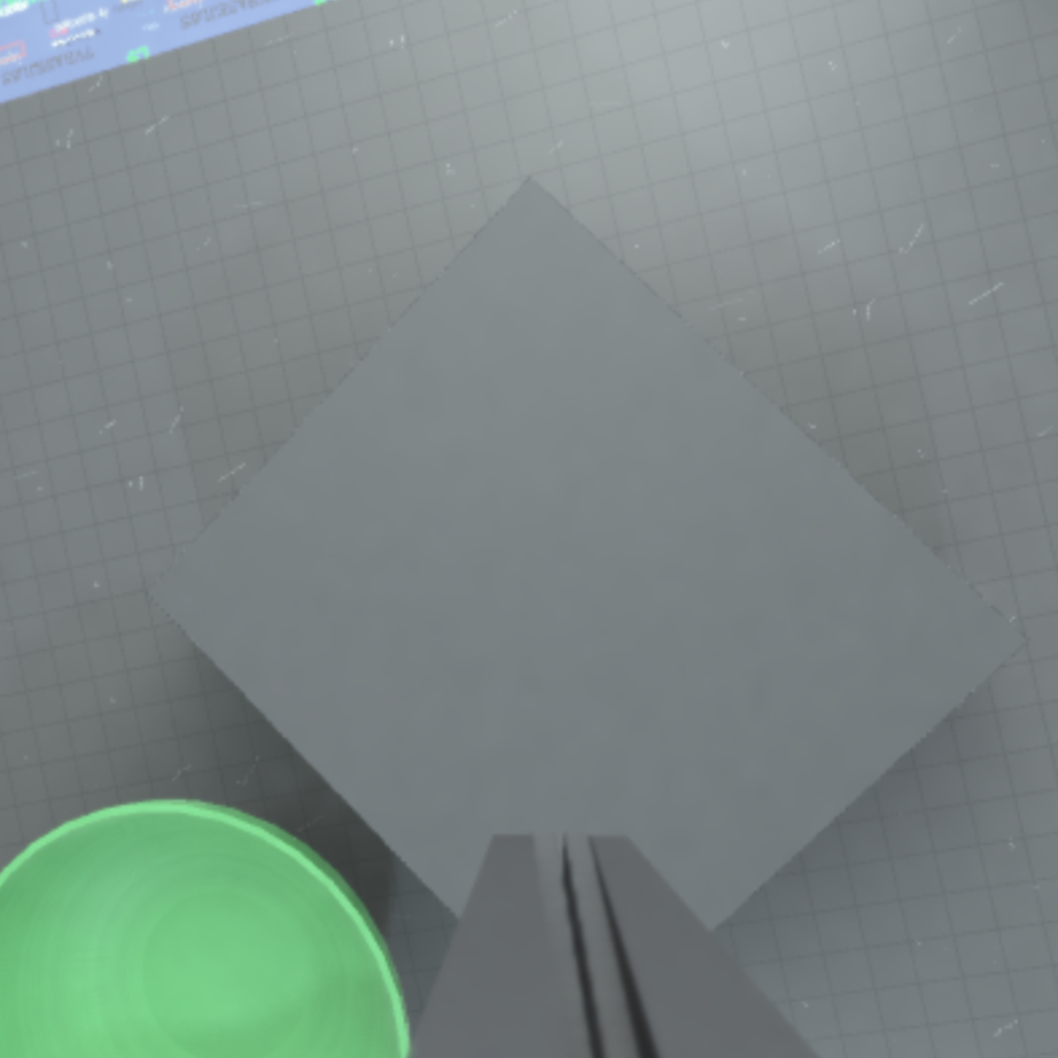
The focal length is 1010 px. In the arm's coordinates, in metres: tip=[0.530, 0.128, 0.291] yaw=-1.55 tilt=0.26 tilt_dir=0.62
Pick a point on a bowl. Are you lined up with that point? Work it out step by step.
Bowl: pixel (173, 992)
Spot straight below the gripper: (594, 603)
Gap right in the image ≈ -0.184 m
Gap up in the image ≈ -0.186 m
Image right, in the arm's axes = (cos(yaw), sin(yaw)) = (cos(-1.55), sin(-1.55)) = (0.021, -1.000)
Image up, in the arm's axes = (-sin(yaw), cos(yaw)) = (1.000, 0.021)
Move = gap right × image right + gap up × image up = -0.184 × (0.021, -1.000) + (-0.186) × (1.000, 0.021) = (-0.190, 0.180) m
Goal = tip + move = (0.530, 0.128) + (-0.190, 0.180) = (0.340, 0.308) m
Length of the move = √((-0.190)² + 0.180²) = 0.262 m
Lined up (within 0.02 m)? 0.262 ≥ 0.02, so no
